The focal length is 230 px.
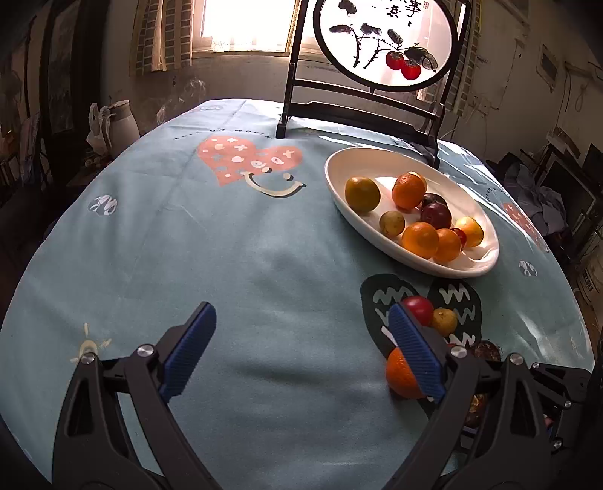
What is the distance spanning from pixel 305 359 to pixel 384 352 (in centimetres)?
6.1

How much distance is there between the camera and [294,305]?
0.565ft

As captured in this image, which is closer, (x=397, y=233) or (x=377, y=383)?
(x=377, y=383)

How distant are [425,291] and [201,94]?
1093 mm

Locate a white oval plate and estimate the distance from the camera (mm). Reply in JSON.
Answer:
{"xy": [339, 166], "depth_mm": 299}

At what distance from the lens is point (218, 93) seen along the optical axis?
0.902 m

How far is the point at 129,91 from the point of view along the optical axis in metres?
0.808

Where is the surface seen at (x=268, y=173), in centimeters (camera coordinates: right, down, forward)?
(-4.3, -8.6, 29.1)

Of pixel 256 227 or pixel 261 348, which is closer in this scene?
pixel 261 348

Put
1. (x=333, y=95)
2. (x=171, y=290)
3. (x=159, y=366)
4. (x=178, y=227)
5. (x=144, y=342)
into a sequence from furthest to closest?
(x=333, y=95) > (x=178, y=227) > (x=171, y=290) > (x=144, y=342) > (x=159, y=366)

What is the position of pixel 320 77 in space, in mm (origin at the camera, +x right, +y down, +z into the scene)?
(87, -741, 874)

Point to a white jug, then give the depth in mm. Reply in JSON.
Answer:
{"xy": [121, 124], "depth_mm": 578}

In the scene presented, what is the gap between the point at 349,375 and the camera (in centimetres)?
13.7

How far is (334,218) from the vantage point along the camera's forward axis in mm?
252

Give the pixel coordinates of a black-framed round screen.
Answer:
(381, 42)

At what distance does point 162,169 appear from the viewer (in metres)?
0.253

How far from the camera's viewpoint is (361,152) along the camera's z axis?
333mm

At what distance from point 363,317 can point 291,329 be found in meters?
0.058

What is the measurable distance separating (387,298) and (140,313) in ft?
0.668

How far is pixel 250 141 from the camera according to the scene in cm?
34.8
